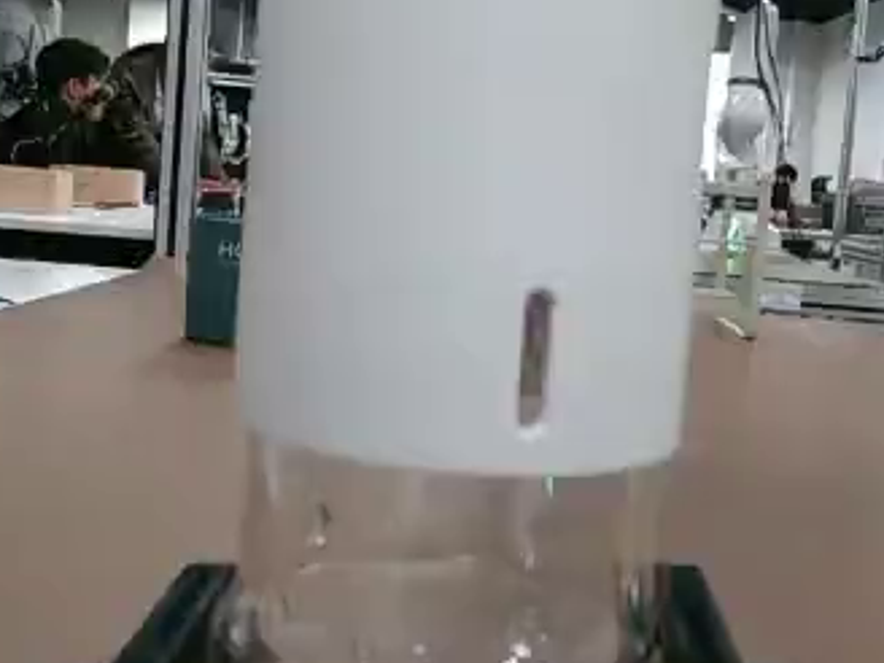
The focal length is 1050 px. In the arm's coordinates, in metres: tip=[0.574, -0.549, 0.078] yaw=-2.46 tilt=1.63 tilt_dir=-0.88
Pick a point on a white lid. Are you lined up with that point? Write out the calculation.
White lid: at (497, 12)
Going straight down, the gripper lands: below the image
Gap right in the image ≈ 0.003 m
Gap up in the image ≈ -0.045 m (measured in the arm's xy plane; from this camera angle, the point appears above the landing spot)
Image right, in the arm's axes = (cos(yaw), sin(yaw)) = (cos(-2.46), sin(-2.46)) = (-0.777, -0.630)
Image up, in the arm's axes = (-sin(yaw), cos(yaw)) = (0.630, -0.777)
Move = gap right · image right + gap up · image up = 0.003 · (-0.777, -0.630) + (-0.045) · (0.630, -0.777) = (-0.031, 0.033) m
New position = tip + move = (0.574, -0.549) + (-0.031, 0.033) = (0.543, -0.516) m
Distance to move = √((-0.031)² + 0.033²) = 0.045 m
Lined up (within 0.02 m)? 0.045 ≥ 0.02, so no
